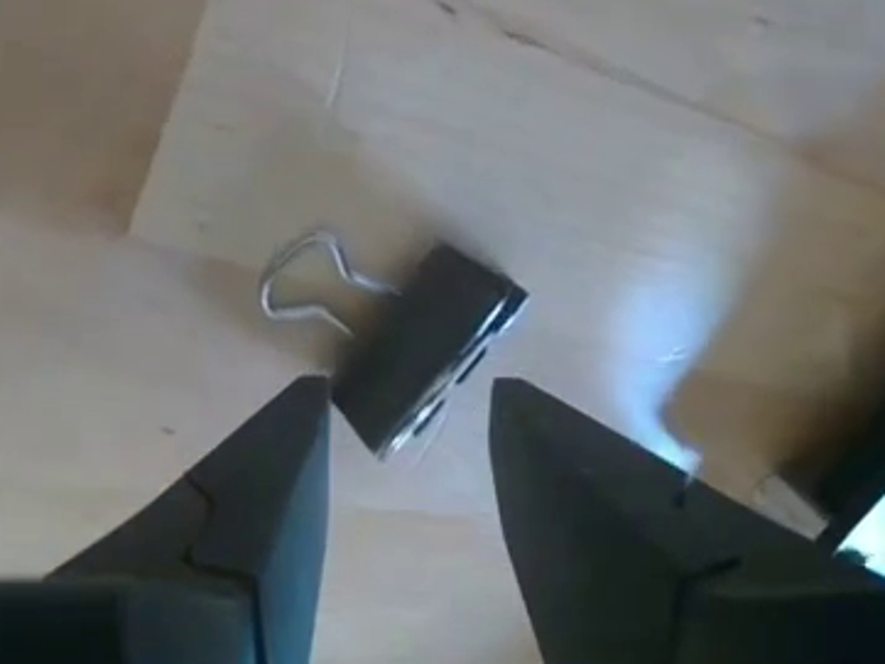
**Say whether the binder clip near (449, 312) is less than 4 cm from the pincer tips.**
yes

